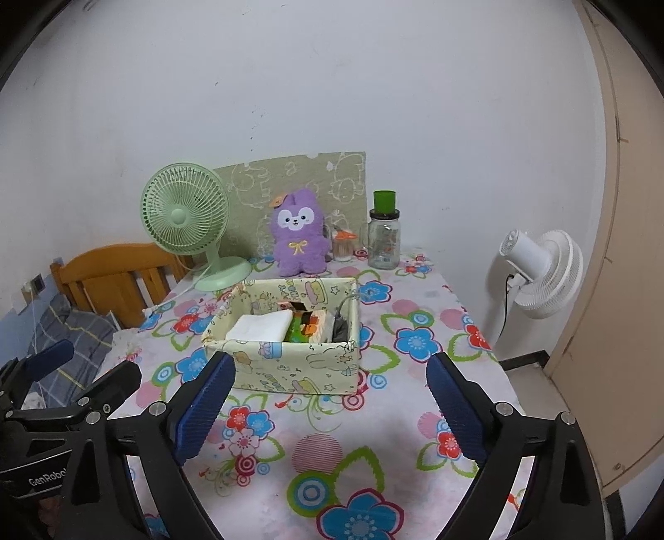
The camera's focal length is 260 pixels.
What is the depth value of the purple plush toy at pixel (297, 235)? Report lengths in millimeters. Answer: 597 millimeters
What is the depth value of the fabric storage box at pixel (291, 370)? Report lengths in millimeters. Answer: 291 millimeters
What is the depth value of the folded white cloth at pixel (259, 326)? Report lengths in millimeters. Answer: 331 millimeters
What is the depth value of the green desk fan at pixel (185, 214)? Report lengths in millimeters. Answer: 454 millimeters
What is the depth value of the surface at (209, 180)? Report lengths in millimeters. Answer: 453 millimeters
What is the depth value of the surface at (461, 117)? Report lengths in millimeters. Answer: 536 millimeters
